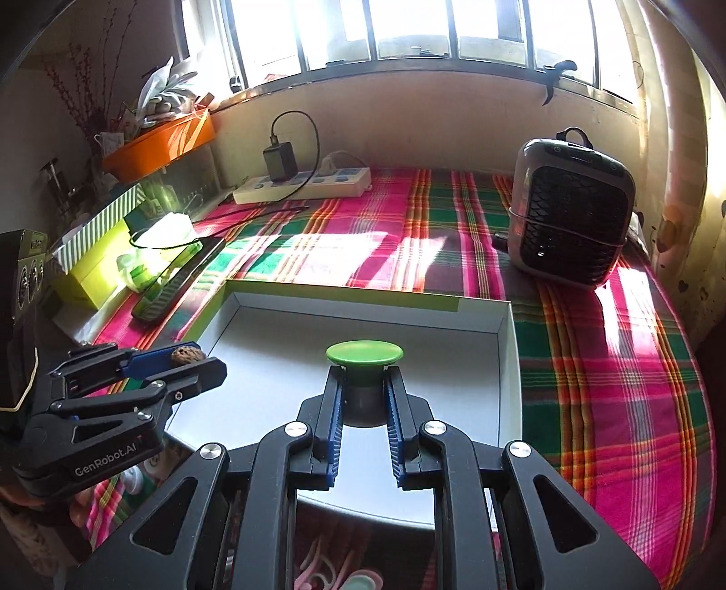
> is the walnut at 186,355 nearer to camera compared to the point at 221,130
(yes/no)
Yes.
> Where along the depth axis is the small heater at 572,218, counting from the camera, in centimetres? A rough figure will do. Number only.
17
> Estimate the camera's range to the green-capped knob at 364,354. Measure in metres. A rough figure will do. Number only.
0.11
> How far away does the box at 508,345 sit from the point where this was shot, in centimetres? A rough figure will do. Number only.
16
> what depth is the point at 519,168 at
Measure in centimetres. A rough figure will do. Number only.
19
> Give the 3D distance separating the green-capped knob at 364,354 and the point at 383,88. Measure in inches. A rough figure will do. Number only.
19
